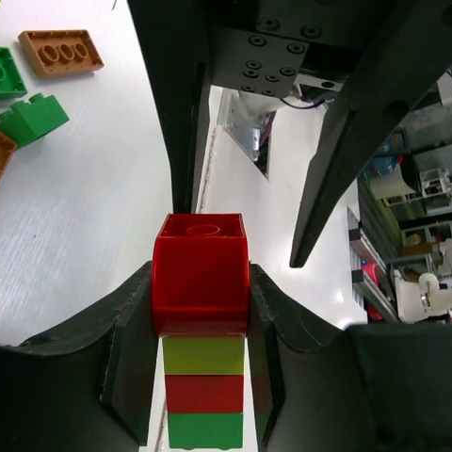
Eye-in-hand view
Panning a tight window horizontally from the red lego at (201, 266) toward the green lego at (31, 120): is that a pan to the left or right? left
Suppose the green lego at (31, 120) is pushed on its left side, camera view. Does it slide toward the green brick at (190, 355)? yes
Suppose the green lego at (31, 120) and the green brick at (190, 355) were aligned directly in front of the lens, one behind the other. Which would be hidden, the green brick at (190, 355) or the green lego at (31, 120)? the green lego
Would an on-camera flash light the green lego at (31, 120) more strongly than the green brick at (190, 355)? no
